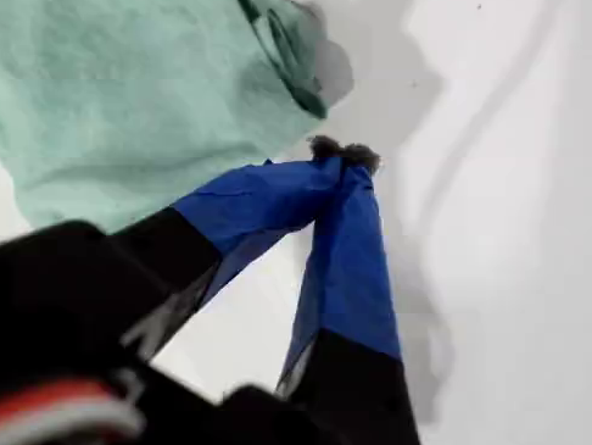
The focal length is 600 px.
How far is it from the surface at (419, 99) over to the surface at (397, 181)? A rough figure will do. 4 centimeters
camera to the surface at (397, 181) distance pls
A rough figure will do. 28 centimeters
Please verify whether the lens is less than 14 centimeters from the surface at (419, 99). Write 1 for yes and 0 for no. 0
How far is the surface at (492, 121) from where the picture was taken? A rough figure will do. 24 centimeters
